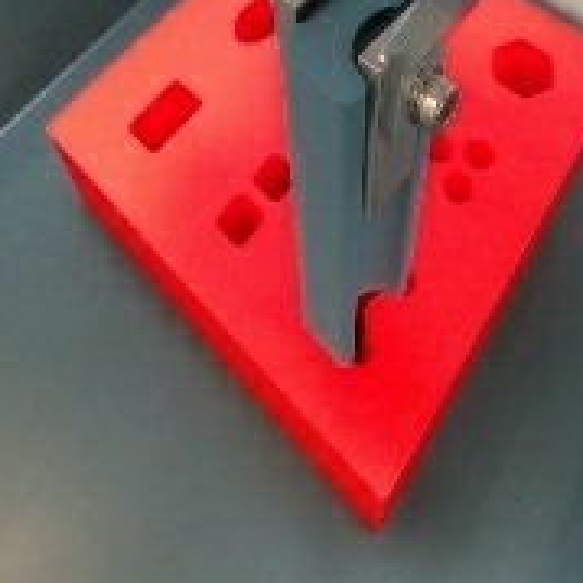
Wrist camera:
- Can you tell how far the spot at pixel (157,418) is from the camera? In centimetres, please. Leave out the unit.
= 26.2
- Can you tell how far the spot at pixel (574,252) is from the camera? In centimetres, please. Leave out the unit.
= 27.7
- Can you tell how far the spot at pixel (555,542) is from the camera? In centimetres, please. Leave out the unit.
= 22.2
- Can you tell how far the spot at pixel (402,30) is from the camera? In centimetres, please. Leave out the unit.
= 10.7
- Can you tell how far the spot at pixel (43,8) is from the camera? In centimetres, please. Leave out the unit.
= 34.6
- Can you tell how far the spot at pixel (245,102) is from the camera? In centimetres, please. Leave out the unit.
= 27.2
